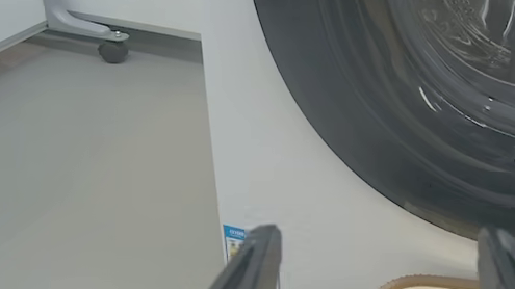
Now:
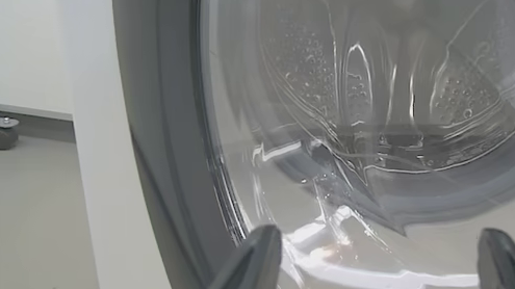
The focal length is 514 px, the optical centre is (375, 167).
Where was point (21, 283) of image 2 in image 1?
[135, 188]
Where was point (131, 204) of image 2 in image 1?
[252, 112]
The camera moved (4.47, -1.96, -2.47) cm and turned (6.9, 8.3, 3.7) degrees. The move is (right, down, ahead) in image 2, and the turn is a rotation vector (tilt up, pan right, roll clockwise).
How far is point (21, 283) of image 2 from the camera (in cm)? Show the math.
Same point in image 1: (135, 188)
Lens distortion: too large to triangulate
Depth ≈ 73.5 cm
